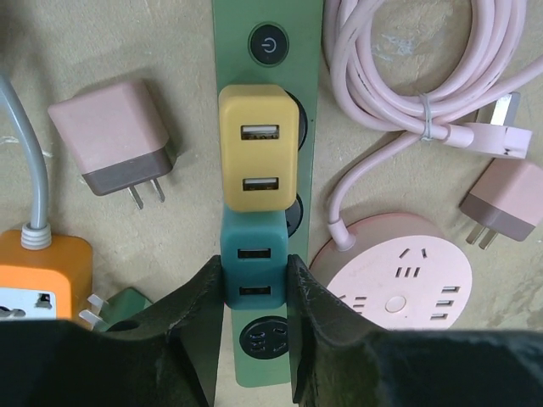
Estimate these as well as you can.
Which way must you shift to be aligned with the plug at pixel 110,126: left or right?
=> left
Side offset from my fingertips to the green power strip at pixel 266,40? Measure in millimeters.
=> right by 5
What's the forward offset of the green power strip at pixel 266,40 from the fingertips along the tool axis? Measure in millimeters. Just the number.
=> 60
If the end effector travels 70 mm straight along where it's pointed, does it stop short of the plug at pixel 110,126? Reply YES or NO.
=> NO
